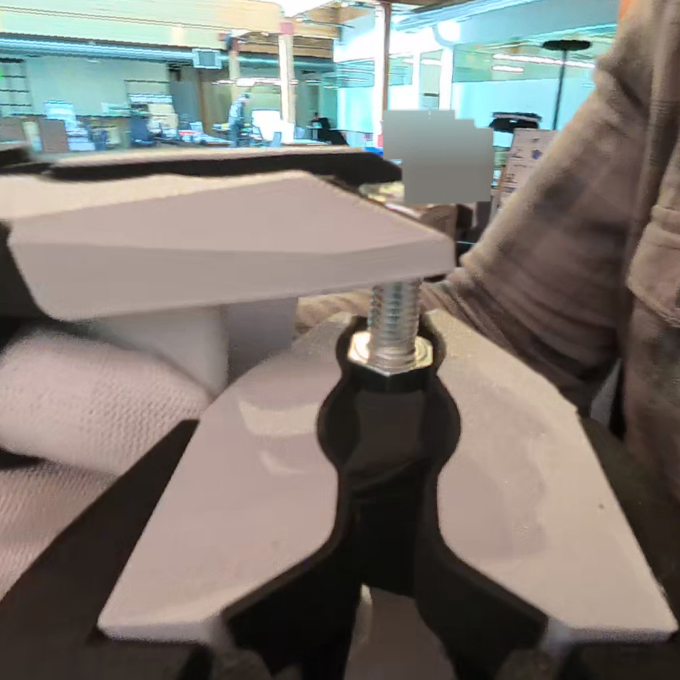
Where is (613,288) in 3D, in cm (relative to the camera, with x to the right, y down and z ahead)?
(15.3, -2.8, 29.6)

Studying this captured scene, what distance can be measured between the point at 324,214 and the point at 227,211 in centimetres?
1.5

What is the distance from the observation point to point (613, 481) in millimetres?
77

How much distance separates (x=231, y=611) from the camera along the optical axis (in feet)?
0.209

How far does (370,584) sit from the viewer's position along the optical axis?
0.302 metres

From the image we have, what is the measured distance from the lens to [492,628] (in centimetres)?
6.3

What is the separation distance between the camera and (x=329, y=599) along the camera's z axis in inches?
2.75

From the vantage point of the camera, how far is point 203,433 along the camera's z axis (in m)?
0.092

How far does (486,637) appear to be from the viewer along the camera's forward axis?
6.5cm

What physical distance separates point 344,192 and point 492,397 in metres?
0.043

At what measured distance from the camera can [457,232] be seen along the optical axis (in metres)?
1.868

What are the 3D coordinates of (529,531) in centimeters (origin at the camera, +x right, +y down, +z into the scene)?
(2.6, 2.6, 7.0)

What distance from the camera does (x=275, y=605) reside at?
0.214 ft

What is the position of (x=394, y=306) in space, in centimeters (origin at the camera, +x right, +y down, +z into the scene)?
(1.1, -0.6, 10.1)
